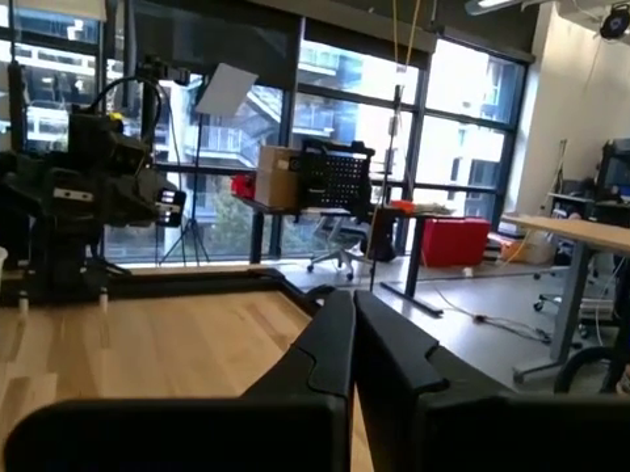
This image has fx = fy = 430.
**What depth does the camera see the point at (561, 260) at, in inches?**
184.0 in

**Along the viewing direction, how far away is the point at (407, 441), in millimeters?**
63 mm

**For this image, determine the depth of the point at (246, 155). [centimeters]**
367.4 cm

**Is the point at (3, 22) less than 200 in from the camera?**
Yes

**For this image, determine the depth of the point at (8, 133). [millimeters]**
1967 mm

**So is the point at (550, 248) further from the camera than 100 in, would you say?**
Yes

